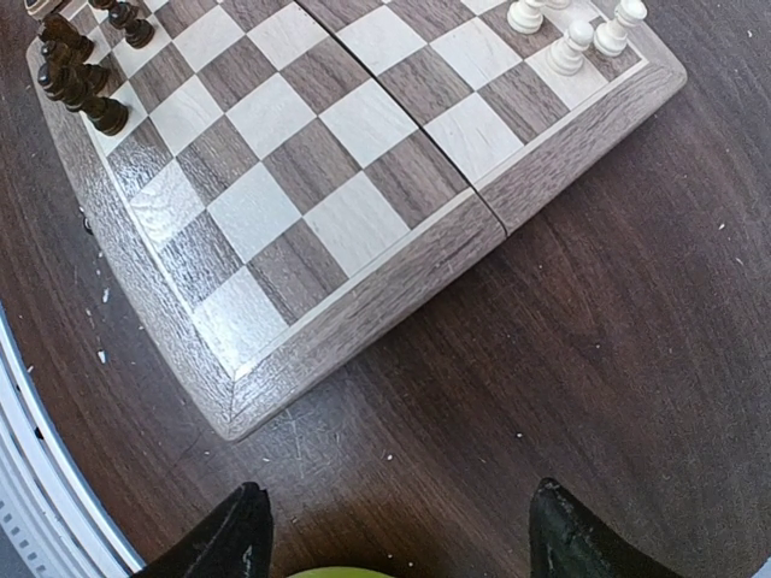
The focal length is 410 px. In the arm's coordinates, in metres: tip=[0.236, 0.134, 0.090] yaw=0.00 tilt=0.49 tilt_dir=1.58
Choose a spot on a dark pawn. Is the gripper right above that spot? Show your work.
Dark pawn: pixel (100, 72)
Going straight down, the gripper lands at: (397, 423)
Offset right in the image ~ -0.151 m
Offset up in the image ~ 0.171 m
Image right, in the arm's axes = (cos(yaw), sin(yaw)) = (cos(0.00), sin(0.00)) = (1.000, 0.000)
Image up, in the arm's axes = (-sin(yaw), cos(yaw)) = (0.000, 1.000)
Move = offset right * image right + offset up * image up = -0.151 * (1.000, 0.000) + 0.171 * (0.000, 1.000) = (-0.151, 0.171) m
Goal = tip + move = (0.236, 0.134) + (-0.151, 0.171) = (0.085, 0.305) m
Length of the move = sqrt((-0.151)**2 + 0.171**2) = 0.228 m
Lined up (within 0.02 m)? 0.228 >= 0.02, so no
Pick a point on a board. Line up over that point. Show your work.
Board: pixel (319, 157)
Going straight down, the gripper lands at: (397, 423)
Offset right in the image ~ -0.029 m
Offset up in the image ~ 0.110 m
Image right, in the arm's axes = (cos(yaw), sin(yaw)) = (cos(0.00), sin(0.00)) = (1.000, 0.000)
Image up, in the arm's axes = (-sin(yaw), cos(yaw)) = (0.000, 1.000)
Move = offset right * image right + offset up * image up = -0.029 * (1.000, 0.000) + 0.110 * (0.000, 1.000) = (-0.029, 0.110) m
Goal = tip + move = (0.236, 0.134) + (-0.029, 0.110) = (0.207, 0.244) m
Length of the move = sqrt((-0.029)**2 + 0.110**2) = 0.114 m
Lined up before moving (within 0.02 m)? 0.114 >= 0.02, so no
